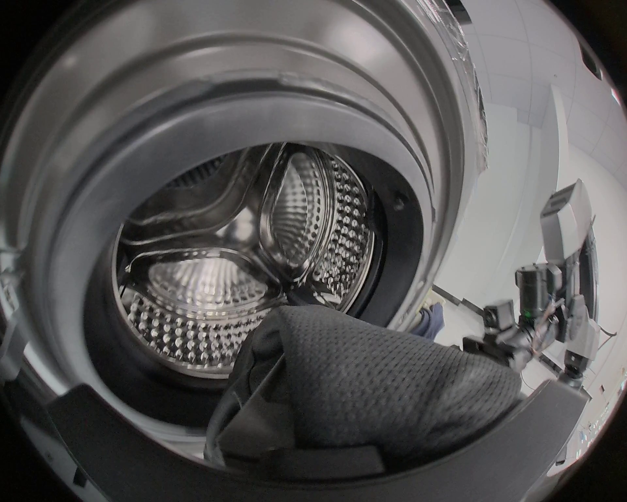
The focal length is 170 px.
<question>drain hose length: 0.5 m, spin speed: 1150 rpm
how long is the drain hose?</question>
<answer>0.5 m</answer>
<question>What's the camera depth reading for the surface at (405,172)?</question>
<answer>0.089m.</answer>
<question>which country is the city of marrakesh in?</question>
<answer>marrakesh is in morocco.</answer>
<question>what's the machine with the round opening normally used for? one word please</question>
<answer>laundry</answer>
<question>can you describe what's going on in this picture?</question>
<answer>a wrist or gripper camera is looking into a shiny metal drum through a round opening. a dark grey piece of textured fabric is bunched up at the front, near the gripper. off to the right there's some robotic-looking equipment against a pale background.</answer>
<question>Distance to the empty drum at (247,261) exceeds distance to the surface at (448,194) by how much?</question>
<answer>0.217m.</answer>
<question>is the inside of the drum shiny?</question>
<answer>yes, the metal inside the drum is shiny.</answer>
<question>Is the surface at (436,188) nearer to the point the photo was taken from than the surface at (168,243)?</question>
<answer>Yes.</answer>
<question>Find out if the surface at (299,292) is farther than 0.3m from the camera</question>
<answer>Yes.</answer>
